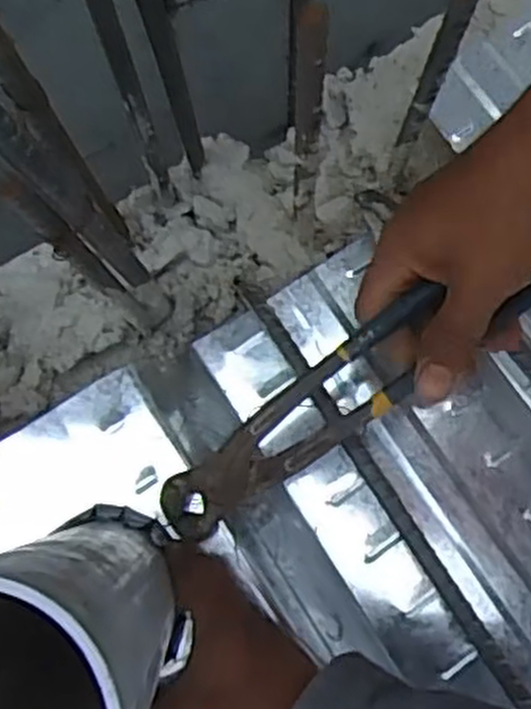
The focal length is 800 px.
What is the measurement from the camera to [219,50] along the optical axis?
1.76m

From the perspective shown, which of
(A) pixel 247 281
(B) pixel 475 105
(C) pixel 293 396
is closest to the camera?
(C) pixel 293 396

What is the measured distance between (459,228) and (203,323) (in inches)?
8.46

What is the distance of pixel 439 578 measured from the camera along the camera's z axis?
1.424ft

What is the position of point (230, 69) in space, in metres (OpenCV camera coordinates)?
(-0.085, -0.677, 1.820)

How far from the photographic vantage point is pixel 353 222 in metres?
0.50

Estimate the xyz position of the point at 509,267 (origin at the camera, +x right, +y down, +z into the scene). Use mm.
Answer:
(110, -40, 352)

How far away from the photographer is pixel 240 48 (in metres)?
1.78

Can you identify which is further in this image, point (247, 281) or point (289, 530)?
point (247, 281)

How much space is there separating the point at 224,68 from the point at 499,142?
1.60 meters

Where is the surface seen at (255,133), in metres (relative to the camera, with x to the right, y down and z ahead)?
(-0.027, -0.571, 1.998)

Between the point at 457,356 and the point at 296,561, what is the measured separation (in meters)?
0.15

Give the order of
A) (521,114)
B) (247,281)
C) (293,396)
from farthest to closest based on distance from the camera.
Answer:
(247,281), (293,396), (521,114)

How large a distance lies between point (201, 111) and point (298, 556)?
1592mm

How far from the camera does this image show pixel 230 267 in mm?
522

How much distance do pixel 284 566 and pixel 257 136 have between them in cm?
170.0

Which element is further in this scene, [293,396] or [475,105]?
[475,105]

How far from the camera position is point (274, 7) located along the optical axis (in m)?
1.71

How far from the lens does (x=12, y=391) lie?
0.48m

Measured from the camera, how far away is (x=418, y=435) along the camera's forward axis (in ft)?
1.56

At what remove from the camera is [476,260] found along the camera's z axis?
0.35 metres

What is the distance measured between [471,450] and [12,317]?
0.29 m
